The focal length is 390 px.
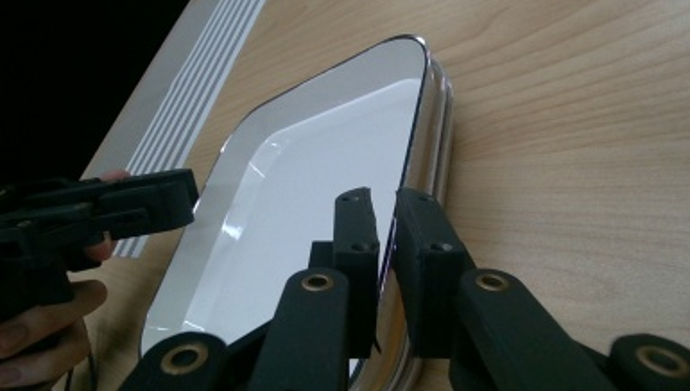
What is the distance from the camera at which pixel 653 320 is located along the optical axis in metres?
0.098

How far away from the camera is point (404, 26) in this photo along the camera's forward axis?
232mm

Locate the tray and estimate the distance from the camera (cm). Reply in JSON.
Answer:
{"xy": [312, 162], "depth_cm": 20.6}

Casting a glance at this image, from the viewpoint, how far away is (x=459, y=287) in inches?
2.76

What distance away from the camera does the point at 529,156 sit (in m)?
0.141

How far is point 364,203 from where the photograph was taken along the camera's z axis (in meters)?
0.095

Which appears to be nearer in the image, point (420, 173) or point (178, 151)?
point (420, 173)

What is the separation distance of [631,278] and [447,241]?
0.066m

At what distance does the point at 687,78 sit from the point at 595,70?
27 millimetres

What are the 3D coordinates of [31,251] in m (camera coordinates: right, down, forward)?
(-0.136, 0.024, 0.168)

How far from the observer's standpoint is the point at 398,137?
0.564 ft

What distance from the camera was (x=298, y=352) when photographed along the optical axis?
5.5cm

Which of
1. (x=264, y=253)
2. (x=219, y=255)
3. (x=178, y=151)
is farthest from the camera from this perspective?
(x=178, y=151)

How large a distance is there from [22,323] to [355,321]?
215 millimetres

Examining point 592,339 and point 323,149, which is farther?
point 323,149

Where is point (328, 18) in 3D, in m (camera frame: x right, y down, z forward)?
(-0.012, -0.137, 0.301)

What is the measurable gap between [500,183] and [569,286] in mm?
44

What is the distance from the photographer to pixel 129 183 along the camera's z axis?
213 mm
